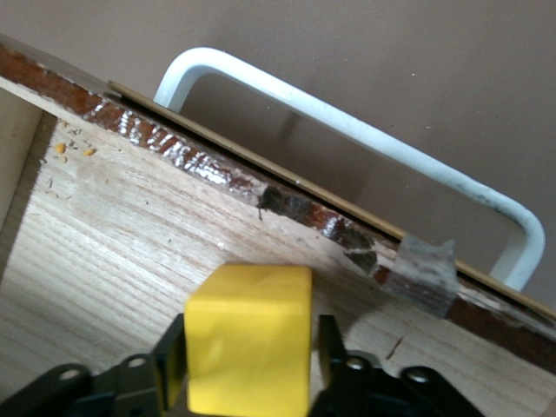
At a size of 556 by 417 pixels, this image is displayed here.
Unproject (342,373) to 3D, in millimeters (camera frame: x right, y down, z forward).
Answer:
(20, 53, 109)

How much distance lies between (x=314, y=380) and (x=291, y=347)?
7.4 cm

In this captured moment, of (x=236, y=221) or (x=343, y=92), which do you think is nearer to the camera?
(x=236, y=221)

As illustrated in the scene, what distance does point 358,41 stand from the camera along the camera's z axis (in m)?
0.261

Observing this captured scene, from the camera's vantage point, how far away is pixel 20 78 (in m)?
0.103

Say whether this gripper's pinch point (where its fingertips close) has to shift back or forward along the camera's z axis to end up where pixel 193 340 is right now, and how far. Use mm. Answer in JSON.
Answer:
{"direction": "back", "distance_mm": 39}

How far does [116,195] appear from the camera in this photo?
180 millimetres

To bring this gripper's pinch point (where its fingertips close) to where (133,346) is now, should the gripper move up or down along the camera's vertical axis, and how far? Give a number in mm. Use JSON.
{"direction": "down", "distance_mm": 19}

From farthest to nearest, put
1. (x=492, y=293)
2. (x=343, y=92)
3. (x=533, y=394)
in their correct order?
(x=343, y=92)
(x=533, y=394)
(x=492, y=293)

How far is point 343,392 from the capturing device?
0.096 m

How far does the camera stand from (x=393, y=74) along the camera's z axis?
26.1 centimetres

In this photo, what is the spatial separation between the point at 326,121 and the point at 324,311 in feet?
0.329

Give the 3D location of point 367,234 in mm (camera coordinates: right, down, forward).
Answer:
(29, 8, 111)

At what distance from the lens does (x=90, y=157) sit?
0.586 feet

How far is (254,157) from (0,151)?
13.5 centimetres

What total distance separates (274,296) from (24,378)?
183 mm

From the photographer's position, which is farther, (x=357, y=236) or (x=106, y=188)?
(x=106, y=188)

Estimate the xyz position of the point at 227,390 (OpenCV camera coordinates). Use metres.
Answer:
(-0.020, 0.067, 0.123)

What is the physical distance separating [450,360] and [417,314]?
0.103ft

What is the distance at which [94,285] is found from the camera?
189 millimetres

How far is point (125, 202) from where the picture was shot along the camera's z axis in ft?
0.592

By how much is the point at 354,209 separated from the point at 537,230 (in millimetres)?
70

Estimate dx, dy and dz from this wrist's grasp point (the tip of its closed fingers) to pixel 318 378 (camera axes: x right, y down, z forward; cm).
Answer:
(3.1, 3.0, 1.4)

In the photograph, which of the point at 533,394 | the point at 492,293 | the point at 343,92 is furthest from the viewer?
the point at 343,92

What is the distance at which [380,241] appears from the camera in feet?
0.361

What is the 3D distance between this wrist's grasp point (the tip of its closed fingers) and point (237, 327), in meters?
0.045

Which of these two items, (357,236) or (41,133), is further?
(41,133)
